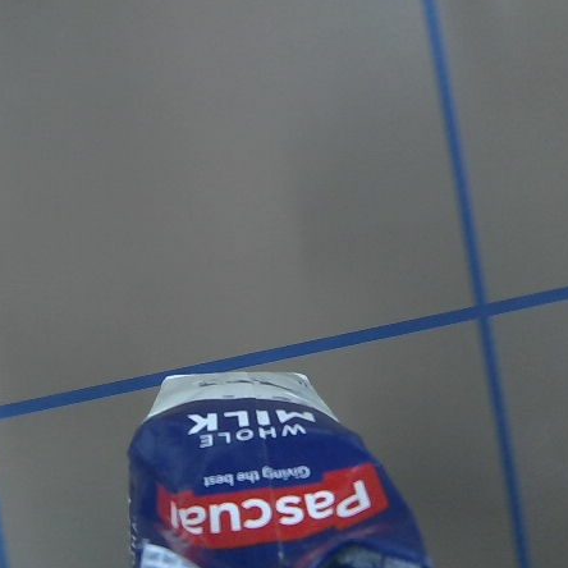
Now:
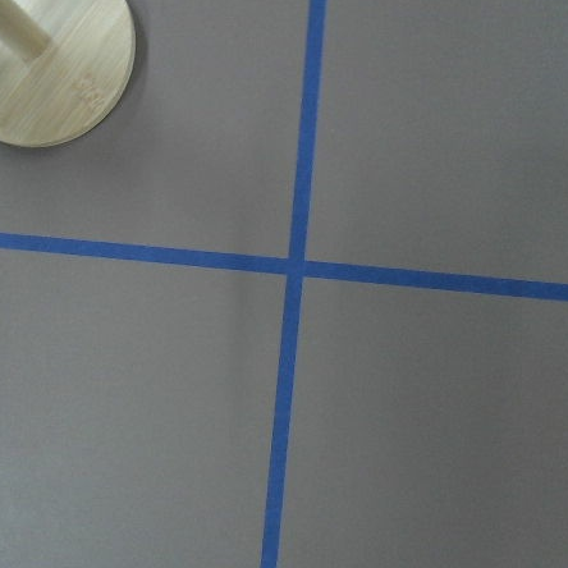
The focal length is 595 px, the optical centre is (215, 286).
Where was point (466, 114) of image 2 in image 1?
[65, 267]
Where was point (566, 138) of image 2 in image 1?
[141, 265]
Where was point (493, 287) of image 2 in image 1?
[124, 388]
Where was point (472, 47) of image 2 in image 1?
[55, 217]
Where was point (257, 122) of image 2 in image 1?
out of view
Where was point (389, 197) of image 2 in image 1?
[28, 344]
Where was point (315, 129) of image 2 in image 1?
out of view
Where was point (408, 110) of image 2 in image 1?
[22, 275]
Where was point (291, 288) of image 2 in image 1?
out of view
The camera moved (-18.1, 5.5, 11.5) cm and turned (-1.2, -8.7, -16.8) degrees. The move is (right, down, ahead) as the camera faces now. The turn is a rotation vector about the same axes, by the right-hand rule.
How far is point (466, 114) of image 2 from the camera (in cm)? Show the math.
In image 1: (65, 267)
Lens distortion: small
With the camera's turn undone = (65, 267) rotated by (1.2, 8.7, 16.8) degrees = (170, 227)
Parallax in x = 170 − 466 = -296 px
Pixels from centre = 170 − 215 = -45 px
Depth = (focal length × move right − pixels from centre × move ahead) ÷ parallax = (595 × (-18.1) − (-45) × 11.5) ÷ (-296) = (-10769.5 − (-517.5)) ÷ (-296) = -10252 ÷ (-296) = 34.6 cm
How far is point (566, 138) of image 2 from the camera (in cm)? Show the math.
In image 1: (141, 265)
Lens distortion: small
With the camera's turn undone = (141, 265) rotated by (1.2, 8.7, 16.8) degrees = (241, 246)
Parallax in x = 241 − 566 = -325 px
Pixels from centre = 241 − 215 = 26 px
Depth = (focal length × move right − pixels from centre × move ahead) ÷ parallax = (595 × (-18.1) − 26 × 11.5) ÷ (-325) = (-10769.5 − 299) ÷ (-325) = -11068.5 ÷ (-325) = 34.1 cm
